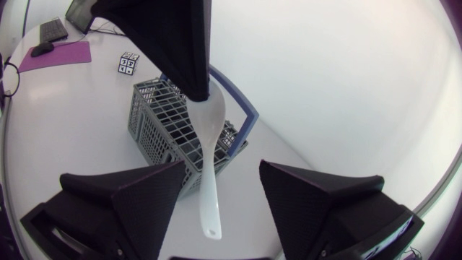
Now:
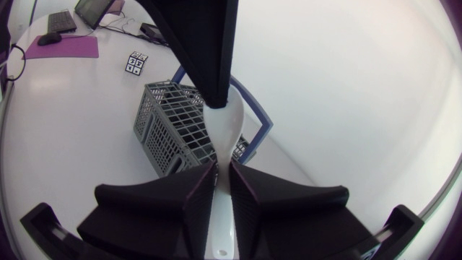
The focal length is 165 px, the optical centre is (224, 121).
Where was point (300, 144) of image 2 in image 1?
[298, 132]
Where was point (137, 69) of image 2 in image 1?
[129, 69]
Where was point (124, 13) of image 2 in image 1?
hidden
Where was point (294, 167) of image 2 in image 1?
[293, 156]
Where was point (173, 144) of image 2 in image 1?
[163, 140]
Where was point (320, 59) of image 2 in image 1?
[313, 45]
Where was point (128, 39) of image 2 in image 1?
[120, 40]
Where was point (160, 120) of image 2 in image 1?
[149, 118]
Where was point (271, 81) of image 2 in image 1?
[265, 70]
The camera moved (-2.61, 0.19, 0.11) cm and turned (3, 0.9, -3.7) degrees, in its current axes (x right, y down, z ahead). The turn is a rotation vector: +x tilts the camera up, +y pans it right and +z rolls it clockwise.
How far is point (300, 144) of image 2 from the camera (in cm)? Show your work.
Same point in image 1: (298, 132)
Lens distortion: too large to triangulate
Estimated depth: about 67.2 cm
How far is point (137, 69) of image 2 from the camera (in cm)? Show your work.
Same point in image 1: (129, 69)
Lens distortion: too large to triangulate
Estimated depth: about 49.7 cm
